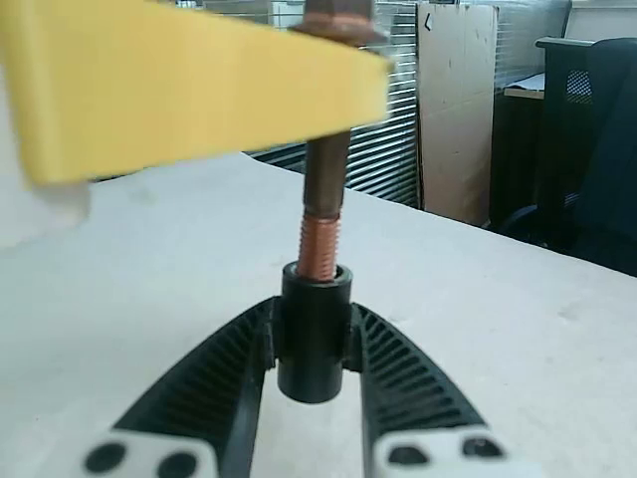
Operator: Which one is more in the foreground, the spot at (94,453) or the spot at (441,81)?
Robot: spot at (94,453)
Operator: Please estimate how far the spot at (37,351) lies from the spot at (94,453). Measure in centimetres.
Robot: 31.1
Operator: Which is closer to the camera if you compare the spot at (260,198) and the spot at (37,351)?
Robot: spot at (37,351)
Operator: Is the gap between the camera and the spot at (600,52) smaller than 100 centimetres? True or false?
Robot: true
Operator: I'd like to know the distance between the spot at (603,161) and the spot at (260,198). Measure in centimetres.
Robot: 41.0
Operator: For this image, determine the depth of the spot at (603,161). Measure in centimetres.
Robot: 50.5
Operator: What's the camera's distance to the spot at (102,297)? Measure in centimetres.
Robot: 38.8
